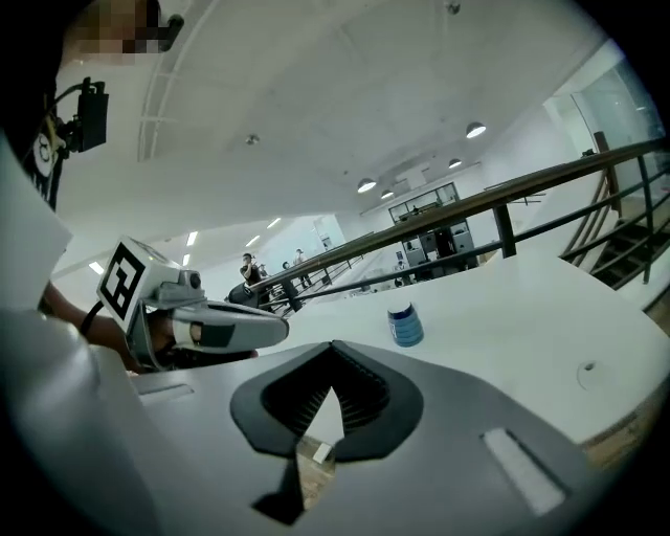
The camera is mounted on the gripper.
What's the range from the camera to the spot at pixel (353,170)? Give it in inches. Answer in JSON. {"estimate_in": 168}
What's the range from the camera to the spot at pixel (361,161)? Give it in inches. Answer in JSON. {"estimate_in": 164}
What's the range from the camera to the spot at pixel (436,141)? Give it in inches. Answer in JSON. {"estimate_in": 161}
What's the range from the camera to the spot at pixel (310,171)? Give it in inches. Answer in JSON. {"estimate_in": 134}
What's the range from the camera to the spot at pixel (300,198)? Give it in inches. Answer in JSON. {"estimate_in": 147}
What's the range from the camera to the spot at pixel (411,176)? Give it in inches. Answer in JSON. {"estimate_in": 211}
